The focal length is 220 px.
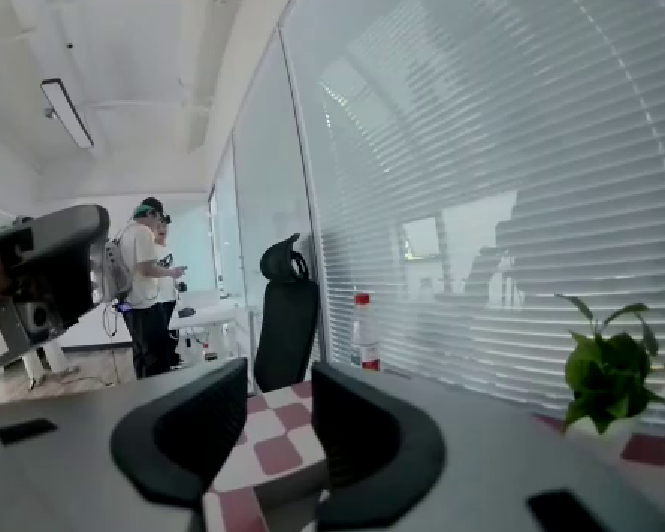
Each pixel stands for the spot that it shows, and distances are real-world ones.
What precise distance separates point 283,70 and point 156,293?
1641 mm

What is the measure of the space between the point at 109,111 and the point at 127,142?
2.724 ft

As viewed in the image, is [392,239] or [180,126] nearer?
[392,239]

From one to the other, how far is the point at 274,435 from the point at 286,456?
61mm

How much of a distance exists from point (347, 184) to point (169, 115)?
10.950ft

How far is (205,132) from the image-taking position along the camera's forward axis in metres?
2.90

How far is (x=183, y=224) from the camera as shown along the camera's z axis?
3134 mm

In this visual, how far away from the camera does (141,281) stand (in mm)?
1195

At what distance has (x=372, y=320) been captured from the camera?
0.50 meters

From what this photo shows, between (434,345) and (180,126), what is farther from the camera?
(180,126)

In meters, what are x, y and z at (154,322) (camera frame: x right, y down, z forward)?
(-1.248, 0.430, 1.282)

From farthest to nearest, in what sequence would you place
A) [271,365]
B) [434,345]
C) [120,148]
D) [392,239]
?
[120,148]
[271,365]
[392,239]
[434,345]

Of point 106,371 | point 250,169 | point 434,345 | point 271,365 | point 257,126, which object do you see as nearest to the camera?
point 434,345

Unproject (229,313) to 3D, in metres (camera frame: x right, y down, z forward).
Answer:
(-0.783, 0.376, 1.604)

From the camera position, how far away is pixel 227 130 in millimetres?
1789

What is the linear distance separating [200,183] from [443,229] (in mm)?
4001

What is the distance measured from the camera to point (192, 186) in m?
3.22

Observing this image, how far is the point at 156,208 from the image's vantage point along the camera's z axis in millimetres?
1358

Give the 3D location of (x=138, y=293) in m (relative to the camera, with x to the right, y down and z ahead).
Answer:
(-1.299, 0.212, 1.176)

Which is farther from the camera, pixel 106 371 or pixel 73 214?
pixel 106 371

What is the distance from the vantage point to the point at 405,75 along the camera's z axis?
18.35 inches

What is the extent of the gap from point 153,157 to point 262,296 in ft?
11.59

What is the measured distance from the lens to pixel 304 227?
0.93m
